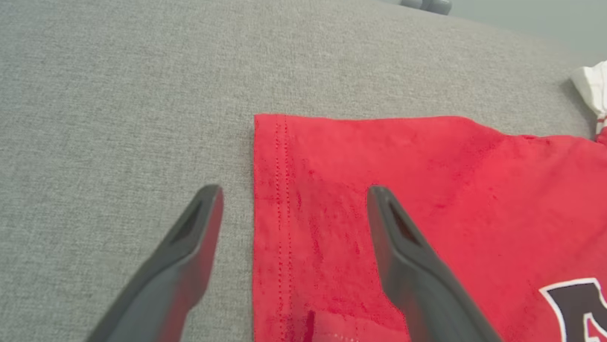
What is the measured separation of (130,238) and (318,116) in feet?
0.410

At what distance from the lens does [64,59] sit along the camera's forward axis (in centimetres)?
20.6

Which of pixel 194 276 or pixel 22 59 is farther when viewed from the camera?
pixel 22 59

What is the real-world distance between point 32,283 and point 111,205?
43 millimetres

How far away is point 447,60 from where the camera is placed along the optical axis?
0.972ft

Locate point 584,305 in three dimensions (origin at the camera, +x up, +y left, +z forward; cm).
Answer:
(-6.7, -14.0, 18.3)

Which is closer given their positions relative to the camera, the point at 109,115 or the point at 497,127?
the point at 109,115

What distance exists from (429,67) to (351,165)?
13.5cm

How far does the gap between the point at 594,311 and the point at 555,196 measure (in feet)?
0.222

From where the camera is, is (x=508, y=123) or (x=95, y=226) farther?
(x=508, y=123)

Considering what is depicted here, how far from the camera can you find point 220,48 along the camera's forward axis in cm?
24.1

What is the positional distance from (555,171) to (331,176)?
151 mm

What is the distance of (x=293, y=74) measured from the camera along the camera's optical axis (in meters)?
0.241

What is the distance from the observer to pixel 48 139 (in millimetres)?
173

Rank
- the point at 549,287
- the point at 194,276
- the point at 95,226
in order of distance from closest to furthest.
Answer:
the point at 194,276
the point at 95,226
the point at 549,287

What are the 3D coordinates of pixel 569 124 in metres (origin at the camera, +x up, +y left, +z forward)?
(0.035, -0.201, 0.281)

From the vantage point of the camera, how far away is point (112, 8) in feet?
0.795

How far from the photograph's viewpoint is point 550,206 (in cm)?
21.7

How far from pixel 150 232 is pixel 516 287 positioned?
177 millimetres

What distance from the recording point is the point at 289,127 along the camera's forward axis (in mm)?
204

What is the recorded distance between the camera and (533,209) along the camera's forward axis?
0.212 m

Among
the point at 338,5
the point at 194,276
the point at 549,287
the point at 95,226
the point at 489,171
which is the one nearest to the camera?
the point at 194,276

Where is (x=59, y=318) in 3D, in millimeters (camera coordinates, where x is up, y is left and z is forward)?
(-57, 93, 132)
